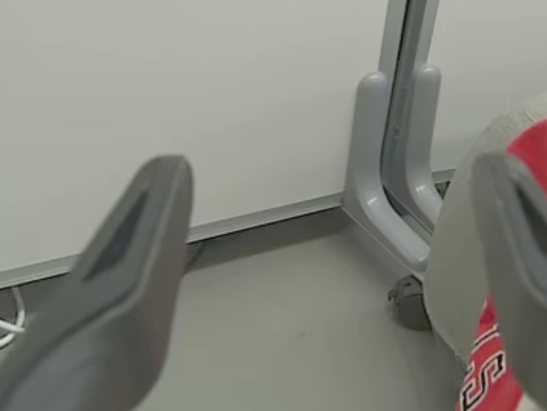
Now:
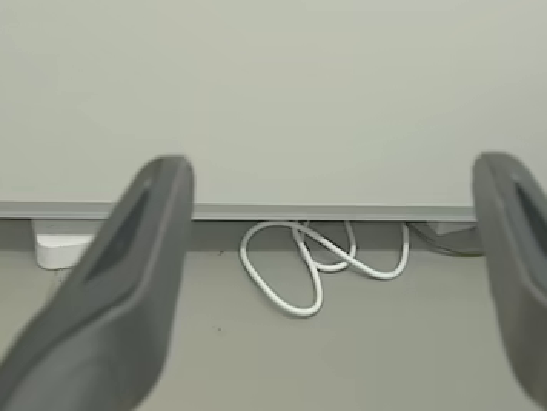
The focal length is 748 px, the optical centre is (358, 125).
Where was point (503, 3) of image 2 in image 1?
[116, 24]
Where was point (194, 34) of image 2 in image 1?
out of view
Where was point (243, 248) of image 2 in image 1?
out of view
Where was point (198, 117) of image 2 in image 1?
out of view
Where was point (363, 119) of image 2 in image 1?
out of view
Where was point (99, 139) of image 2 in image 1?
out of view
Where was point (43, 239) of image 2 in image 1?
out of view
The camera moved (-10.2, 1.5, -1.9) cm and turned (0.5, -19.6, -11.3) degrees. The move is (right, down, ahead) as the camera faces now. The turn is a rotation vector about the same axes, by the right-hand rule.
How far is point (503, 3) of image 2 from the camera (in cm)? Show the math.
Same point in image 1: (116, 24)
Lens distortion: small
With the camera's turn undone = (116, 24) rotated by (-0.5, 19.6, 11.3) degrees = (401, 16)
Parallax in x = 401 - 503 = -102 px
Pixels from centre = 401 - 358 = 43 px
Depth = (focal length * move right - pixels from centre * move ahead) / parallax = (748 * (-10.2) - 43 * (-1.9)) / (-102) = (-7629.6 - (-81.7)) / (-102) = -7547.9 / (-102) = 74.0 cm
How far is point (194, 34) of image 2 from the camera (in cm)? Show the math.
Same point in image 1: out of view, so can't triangulate
Estimated depth: about 70.7 cm
